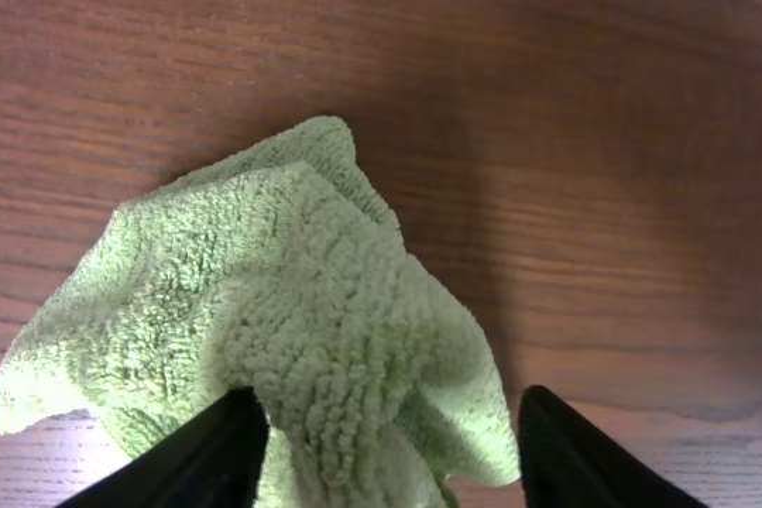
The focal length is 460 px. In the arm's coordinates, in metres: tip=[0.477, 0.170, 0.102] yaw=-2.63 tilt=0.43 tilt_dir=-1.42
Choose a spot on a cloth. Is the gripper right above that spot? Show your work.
Cloth: pixel (357, 378)
Where the gripper would land: (386, 413)
Offset right in the image ≈ -0.006 m
Offset up in the image ≈ 0.007 m
Image right, in the arm's axes = (cos(yaw), sin(yaw)) = (cos(-2.63), sin(-2.63)) = (-0.872, -0.490)
Image up, in the arm's axes = (-sin(yaw), cos(yaw)) = (0.490, -0.872)
Move = offset right × image right + offset up × image up = -0.006 × (-0.872, -0.490) + 0.007 × (0.490, -0.872) = (0.009, -0.003) m
Target = tip + move = (0.477, 0.170) + (0.009, -0.003) = (0.486, 0.167) m
Distance to move = √(0.009² + (-0.003)²) = 0.009 m
Lined up (within 0.02 m)? 0.009 < 0.02, so yes
